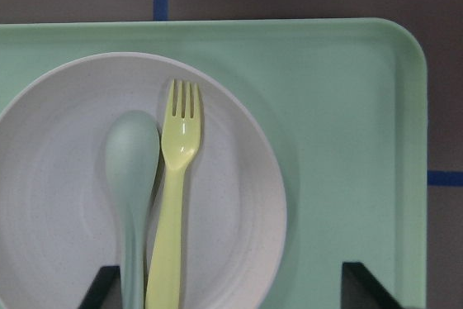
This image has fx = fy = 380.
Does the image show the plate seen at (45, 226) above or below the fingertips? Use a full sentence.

In the image, the plate seen at (45, 226) is above the fingertips.

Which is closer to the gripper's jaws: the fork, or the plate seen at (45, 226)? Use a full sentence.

Weighing the fork against the plate, the one closer to the hand is the fork.

